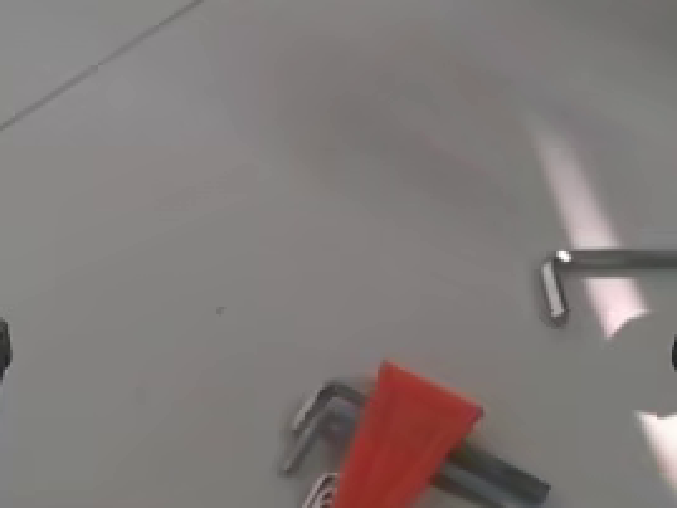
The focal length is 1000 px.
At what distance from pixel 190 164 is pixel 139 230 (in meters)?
0.03

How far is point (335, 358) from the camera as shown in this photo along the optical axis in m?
0.27

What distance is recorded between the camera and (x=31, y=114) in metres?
0.33

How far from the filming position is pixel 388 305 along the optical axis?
286mm

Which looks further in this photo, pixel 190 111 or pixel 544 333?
pixel 190 111

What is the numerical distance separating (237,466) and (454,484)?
54mm

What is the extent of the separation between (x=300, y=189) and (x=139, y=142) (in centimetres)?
5.7

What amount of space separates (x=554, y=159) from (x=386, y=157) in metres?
0.06

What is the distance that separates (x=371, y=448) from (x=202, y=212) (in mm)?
98

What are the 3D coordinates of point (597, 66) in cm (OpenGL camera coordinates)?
(9.3, 6.8, -37.3)

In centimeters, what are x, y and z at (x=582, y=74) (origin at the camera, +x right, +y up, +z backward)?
(8.7, 6.5, -36.8)

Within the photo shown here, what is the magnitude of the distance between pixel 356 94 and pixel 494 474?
15.3cm

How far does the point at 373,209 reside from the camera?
1.025 ft

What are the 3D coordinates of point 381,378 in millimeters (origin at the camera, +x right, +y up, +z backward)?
(10, -33, -260)

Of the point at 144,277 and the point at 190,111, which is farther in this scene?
the point at 190,111

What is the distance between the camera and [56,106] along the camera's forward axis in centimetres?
33.3

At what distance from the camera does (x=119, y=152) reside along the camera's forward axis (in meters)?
0.32

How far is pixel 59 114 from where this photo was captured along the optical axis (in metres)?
0.33

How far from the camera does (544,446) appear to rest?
0.851 feet

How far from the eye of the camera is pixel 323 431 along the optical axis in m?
0.26
